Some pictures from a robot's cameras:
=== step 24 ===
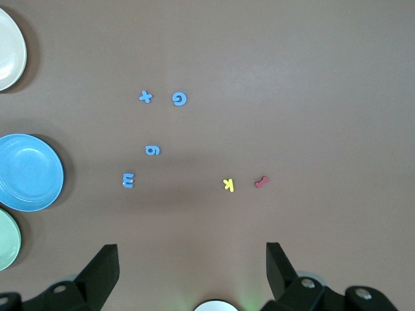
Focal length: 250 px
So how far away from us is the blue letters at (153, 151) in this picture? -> 0.624 m
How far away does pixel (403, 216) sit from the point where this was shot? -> 0.635 m
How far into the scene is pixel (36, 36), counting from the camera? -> 0.587 m
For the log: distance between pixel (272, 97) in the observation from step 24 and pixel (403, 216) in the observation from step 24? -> 0.456 m
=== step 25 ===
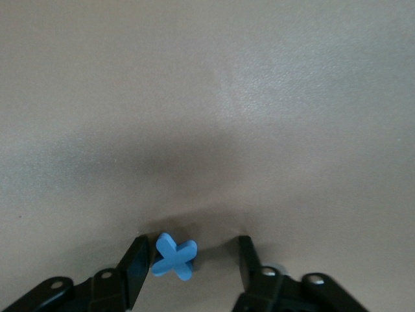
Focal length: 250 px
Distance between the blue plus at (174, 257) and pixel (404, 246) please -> 0.140 m
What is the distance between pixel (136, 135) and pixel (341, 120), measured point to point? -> 0.119 m
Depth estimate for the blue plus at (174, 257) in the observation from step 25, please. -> 0.145 m
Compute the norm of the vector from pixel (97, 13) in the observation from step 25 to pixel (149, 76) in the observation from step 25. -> 0.044 m
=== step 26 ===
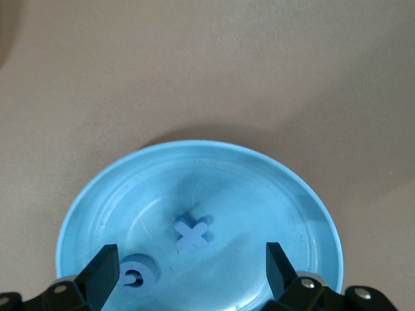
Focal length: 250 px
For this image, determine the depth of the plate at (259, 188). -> 0.174 m
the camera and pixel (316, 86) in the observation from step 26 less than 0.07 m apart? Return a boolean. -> False
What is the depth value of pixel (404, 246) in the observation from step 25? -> 0.153 m
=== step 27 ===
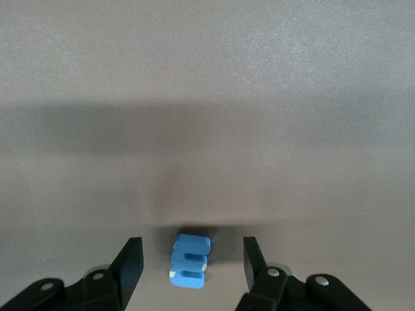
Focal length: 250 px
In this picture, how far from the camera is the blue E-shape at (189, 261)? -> 0.156 m
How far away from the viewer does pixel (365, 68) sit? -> 0.140 m
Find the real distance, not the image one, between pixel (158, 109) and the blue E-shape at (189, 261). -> 0.095 m
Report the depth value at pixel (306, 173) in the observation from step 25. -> 0.148 m
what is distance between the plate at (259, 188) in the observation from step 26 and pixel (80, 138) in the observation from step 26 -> 0.132 m
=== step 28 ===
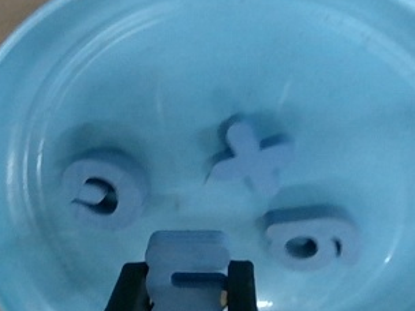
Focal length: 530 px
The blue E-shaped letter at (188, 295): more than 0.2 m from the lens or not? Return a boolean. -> False
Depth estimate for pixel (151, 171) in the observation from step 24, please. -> 0.635 m
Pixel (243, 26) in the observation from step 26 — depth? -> 0.160 m
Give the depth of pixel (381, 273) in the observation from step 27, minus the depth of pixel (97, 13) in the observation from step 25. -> 0.038 m
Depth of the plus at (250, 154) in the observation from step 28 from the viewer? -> 0.180 m
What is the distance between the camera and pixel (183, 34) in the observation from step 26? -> 0.162 m
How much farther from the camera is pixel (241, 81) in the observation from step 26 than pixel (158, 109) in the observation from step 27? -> 0.024 m
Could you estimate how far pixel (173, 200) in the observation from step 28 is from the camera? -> 0.201 m
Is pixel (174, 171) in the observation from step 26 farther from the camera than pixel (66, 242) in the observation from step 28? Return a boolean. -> False
